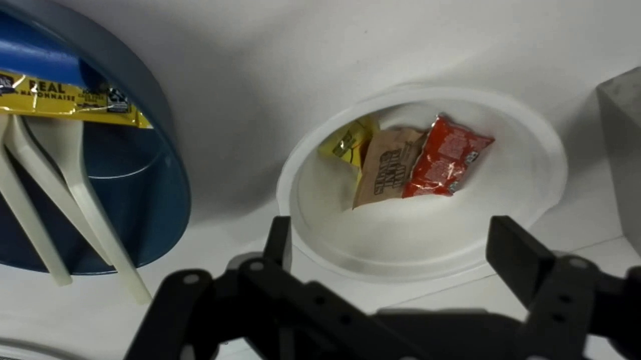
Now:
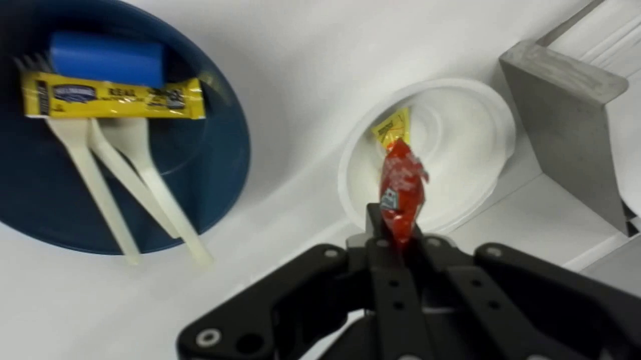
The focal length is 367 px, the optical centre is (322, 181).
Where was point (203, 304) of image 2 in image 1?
hidden
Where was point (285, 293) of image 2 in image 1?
on the gripper
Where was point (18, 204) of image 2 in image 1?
out of view
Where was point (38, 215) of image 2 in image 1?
out of view
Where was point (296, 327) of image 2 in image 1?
on the gripper
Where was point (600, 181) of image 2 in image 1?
out of view
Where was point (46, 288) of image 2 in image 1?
hidden
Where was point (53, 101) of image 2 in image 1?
out of view
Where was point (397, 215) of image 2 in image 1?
on the gripper
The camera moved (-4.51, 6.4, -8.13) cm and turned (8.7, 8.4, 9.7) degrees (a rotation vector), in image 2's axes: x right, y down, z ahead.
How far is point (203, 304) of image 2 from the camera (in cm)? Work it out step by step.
In image 1: hidden, so can't triangulate
Estimated depth ≈ 41.8 cm
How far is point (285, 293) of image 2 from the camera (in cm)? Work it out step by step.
In image 1: it moves with the camera, so can't triangulate
Estimated depth ≈ 10.0 cm
